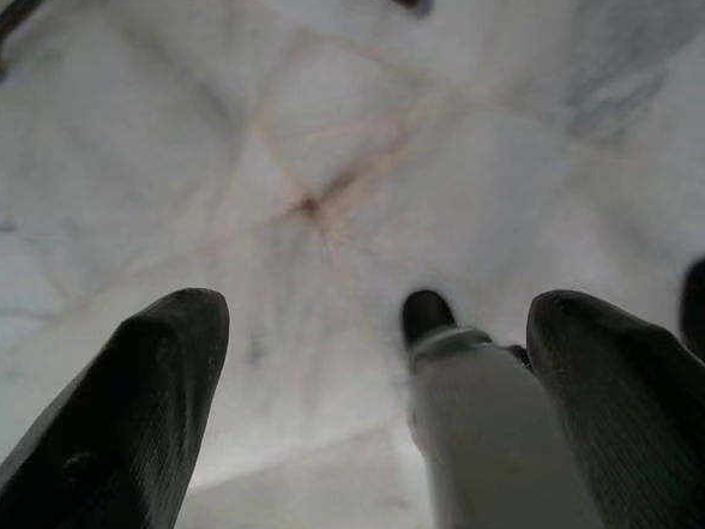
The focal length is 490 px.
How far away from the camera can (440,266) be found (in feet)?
2.168

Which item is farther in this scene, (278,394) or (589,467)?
(278,394)

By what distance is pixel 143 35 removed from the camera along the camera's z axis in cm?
78.0

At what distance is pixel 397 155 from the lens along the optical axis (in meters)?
0.667

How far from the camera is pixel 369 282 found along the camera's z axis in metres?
0.672

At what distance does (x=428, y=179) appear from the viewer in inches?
26.08

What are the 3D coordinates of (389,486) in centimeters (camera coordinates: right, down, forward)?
(5.2, 31.3, 67.9)

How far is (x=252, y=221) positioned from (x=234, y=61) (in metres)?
0.237

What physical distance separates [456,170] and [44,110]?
70.5cm

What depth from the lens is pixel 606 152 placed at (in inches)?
25.20

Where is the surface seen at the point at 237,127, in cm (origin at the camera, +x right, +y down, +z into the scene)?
(-16.5, -19.7, 69.7)

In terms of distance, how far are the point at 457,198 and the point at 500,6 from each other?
10.39 inches

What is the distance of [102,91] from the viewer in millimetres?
794

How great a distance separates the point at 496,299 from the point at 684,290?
9.29 inches

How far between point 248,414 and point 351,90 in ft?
1.582

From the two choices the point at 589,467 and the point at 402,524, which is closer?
the point at 589,467

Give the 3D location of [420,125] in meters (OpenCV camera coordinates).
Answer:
(0.092, -0.189, 0.664)

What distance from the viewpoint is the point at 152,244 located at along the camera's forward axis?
2.341 feet

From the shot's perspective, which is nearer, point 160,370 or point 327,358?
point 160,370

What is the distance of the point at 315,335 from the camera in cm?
68.2

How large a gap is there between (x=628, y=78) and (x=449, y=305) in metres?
0.377
